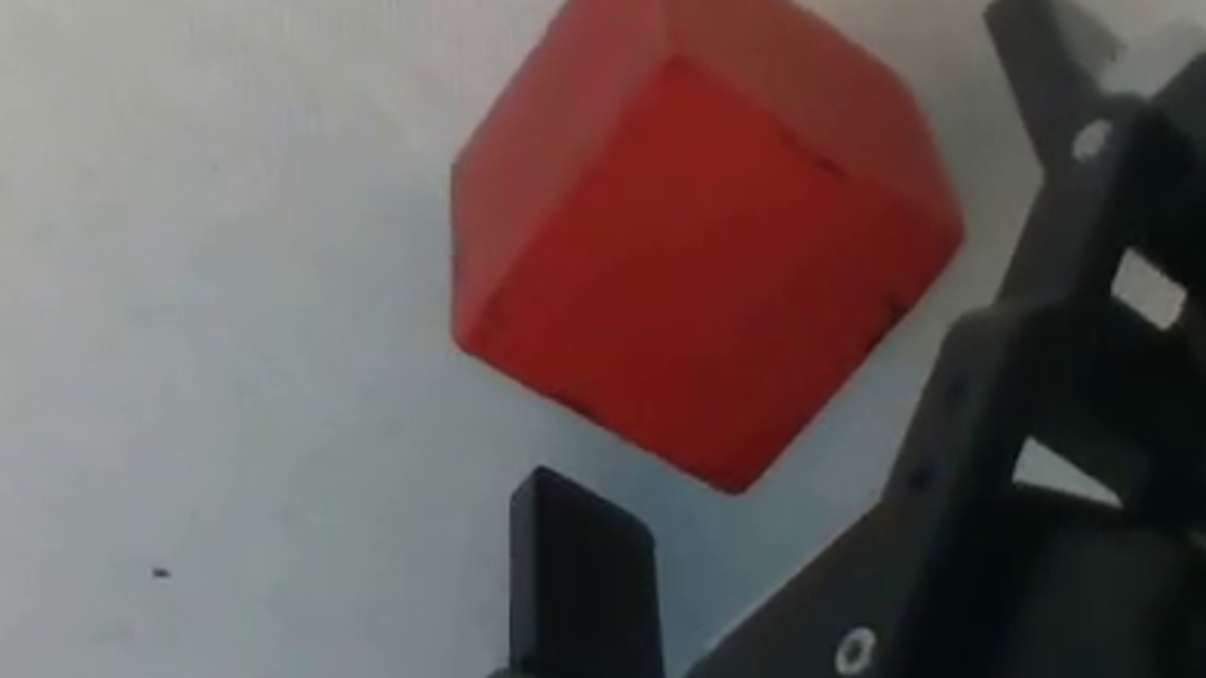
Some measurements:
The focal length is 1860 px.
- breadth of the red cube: 2.5 inches
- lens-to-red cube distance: 9.0 inches
